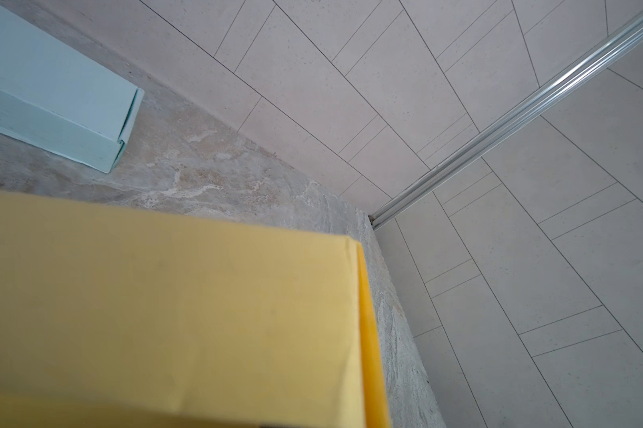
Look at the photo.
how far left-right is the closed light blue box located at (24,88) relative to the hand
Answer: 240mm to the left
the depth at the closed light blue box located at (24,88)?
Answer: around 229mm
camera image wise should i go up or down to be aiming at the closed light blue box located at (24,88)
Answer: up
